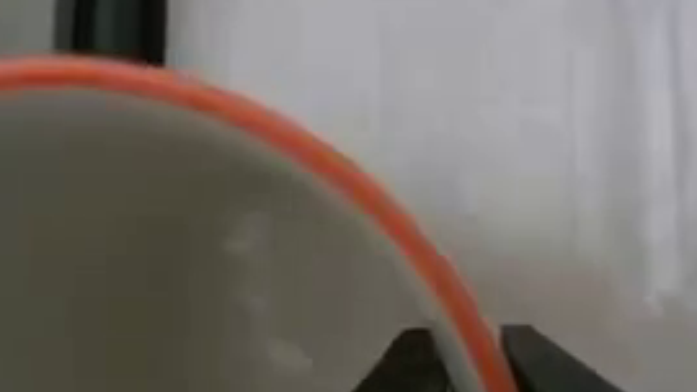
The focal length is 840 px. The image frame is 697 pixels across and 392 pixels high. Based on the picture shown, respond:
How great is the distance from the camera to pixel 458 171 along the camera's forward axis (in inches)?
6.96

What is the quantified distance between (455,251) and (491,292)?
0.038 ft

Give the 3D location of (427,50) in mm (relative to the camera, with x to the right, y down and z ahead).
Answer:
(17, -32, 183)

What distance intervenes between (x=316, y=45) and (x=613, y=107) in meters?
0.069

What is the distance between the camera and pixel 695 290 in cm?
15.4

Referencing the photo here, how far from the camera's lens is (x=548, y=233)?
0.547 ft

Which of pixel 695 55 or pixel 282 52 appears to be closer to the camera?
pixel 695 55

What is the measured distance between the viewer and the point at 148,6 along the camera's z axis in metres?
0.211

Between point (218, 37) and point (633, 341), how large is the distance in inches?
4.70

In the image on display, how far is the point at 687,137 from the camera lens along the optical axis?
0.158 m

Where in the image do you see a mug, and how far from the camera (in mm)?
[34,380], 130 mm

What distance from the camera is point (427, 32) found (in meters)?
0.184

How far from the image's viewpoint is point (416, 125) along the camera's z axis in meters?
0.182

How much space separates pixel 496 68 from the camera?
176mm

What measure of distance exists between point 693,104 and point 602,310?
1.72 inches

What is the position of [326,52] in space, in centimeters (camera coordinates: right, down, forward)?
(-0.5, -3.3, 19.3)

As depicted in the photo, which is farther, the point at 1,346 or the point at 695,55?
the point at 695,55
